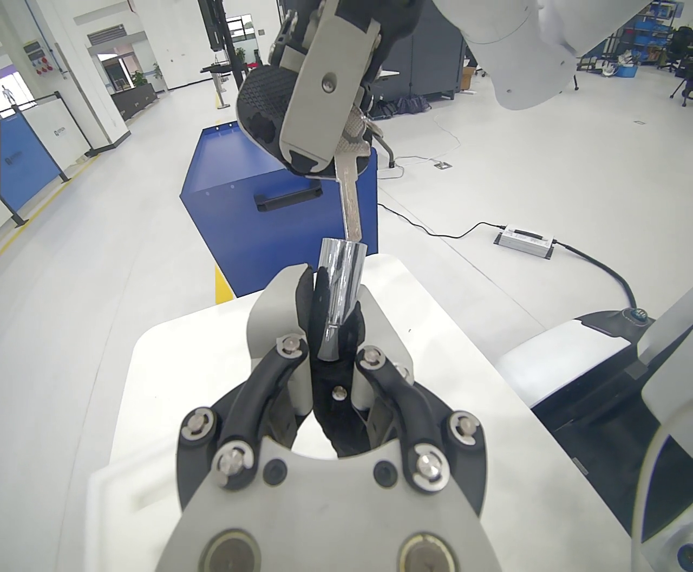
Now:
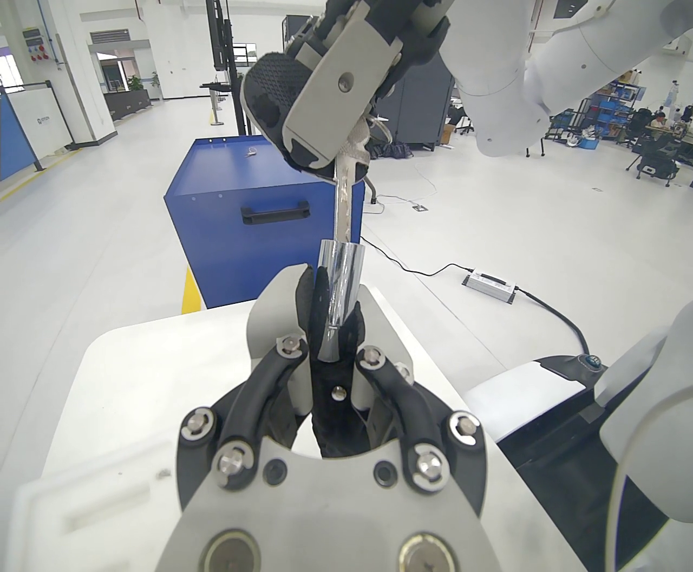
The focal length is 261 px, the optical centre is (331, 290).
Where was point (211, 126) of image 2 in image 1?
[218, 110]
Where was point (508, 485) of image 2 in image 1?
[540, 452]
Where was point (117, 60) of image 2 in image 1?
[118, 58]
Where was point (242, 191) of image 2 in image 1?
[254, 178]
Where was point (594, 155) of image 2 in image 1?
[634, 84]
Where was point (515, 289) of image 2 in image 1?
[553, 243]
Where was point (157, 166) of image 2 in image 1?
[172, 160]
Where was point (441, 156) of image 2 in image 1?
[462, 103]
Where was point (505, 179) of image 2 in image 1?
[537, 120]
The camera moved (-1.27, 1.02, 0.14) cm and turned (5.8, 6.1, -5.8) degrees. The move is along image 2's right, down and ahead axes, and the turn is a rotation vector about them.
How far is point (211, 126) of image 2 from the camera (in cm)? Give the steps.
In image 1: (218, 110)
Lens distortion: too large to triangulate
Estimated depth ≈ 491.9 cm
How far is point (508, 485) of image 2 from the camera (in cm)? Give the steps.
In image 1: (540, 452)
Lens distortion: too large to triangulate
Estimated depth ≈ 30.7 cm
